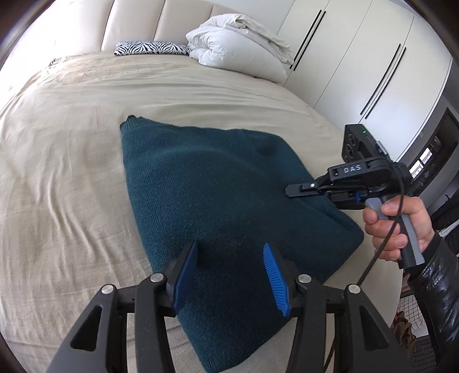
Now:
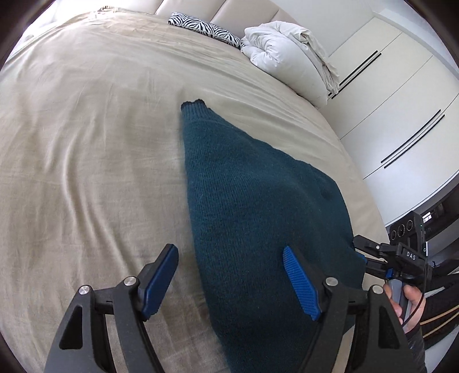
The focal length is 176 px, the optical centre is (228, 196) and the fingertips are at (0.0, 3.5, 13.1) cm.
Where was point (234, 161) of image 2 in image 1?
[154, 148]
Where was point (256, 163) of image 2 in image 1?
[174, 144]
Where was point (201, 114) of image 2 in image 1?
[131, 126]
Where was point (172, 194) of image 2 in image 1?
[119, 191]
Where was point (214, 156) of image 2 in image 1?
[139, 150]
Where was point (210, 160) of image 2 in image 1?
[136, 154]
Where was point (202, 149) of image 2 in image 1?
[130, 149]
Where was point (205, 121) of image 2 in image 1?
[133, 130]
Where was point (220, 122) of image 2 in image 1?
[146, 125]
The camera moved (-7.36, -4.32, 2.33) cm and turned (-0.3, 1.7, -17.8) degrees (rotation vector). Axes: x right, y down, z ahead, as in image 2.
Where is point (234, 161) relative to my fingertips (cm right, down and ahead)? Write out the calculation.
Match in image 1: (154, 148)
Lens distortion: too large to triangulate
Estimated depth ≈ 16.4 cm
Right of the camera = (x − centre x) × depth ÷ focal length = (234 − 228) × 16.4 ÷ 176 = 0.6 cm
Down from the camera = (y − centre y) × depth ÷ focal length = (161 − 196) × 16.4 ÷ 176 = -3.3 cm
From the fingertips = (right, down, depth) − fingertips = (0.6, -3.3, 16.4) − (0.0, 3.5, 13.1) = (0.6, -6.8, 3.3) cm
If I closed now, would that point be between the fingertips? no
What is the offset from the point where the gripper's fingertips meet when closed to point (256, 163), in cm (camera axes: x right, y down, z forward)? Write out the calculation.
Match in image 1: (174, 144)
Lens distortion: small
With the camera's turn undone = (174, 144) rotated by (0.3, -1.7, 17.8) degrees = (187, 128)
Parallax in x = 187 − 256 = -69 px
Pixels from centre = 187 − 228 = -41 px
Depth = (focal length × move right − pixels from centre × move ahead) ÷ parallax = (176 × (-7.36) − (-41) × 2.33) ÷ (-69) = (-1295.36 − (-95.53)) ÷ (-69) = -1199.83 ÷ (-69) = 17.4 cm
Right of the camera = (x − centre x) × depth ÷ focal length = (256 − 228) × 17.4 ÷ 176 = 2.8 cm
Down from the camera = (y − centre y) × depth ÷ focal length = (163 − 196) × 17.4 ÷ 176 = -3.3 cm
From the fingertips = (right, down, depth) − fingertips = (2.8, -3.3, 17.4) − (0.0, 3.5, 13.1) = (2.8, -6.8, 4.3) cm
If I closed now, would that point be between the fingertips? no
